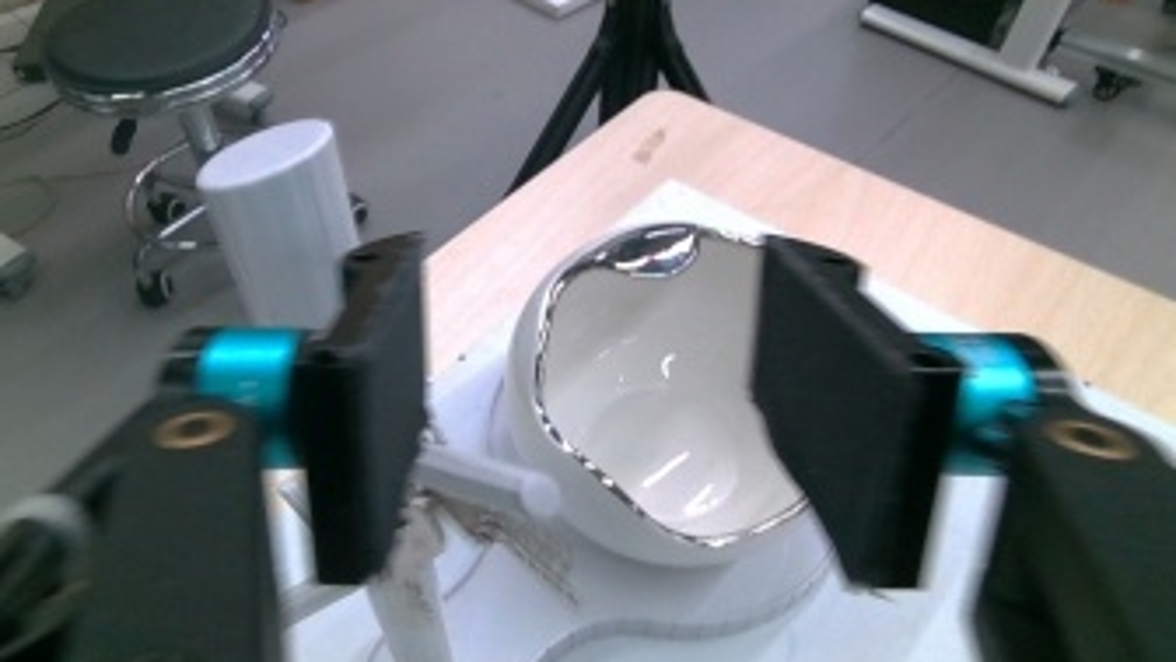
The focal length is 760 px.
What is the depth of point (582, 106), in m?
1.359
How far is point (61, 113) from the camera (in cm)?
168.9
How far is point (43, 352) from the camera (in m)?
1.219
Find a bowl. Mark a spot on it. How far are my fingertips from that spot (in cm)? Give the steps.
Where the fingertips would meet: pixel (583, 309), depth ≈ 11.4 cm
Bowl: pixel (635, 418), depth ≈ 32.4 cm
Forward = object depth - fingertip depth = 32.4 - 11.4 = 21.0 cm
Right of the fingertips ≈ 4.0 cm
Down from the fingertips ≈ 6.0 cm
Total distance = √(forward² + right² + down²) = √(21.0² + 4.0² + 6.0²) = 22.2 cm
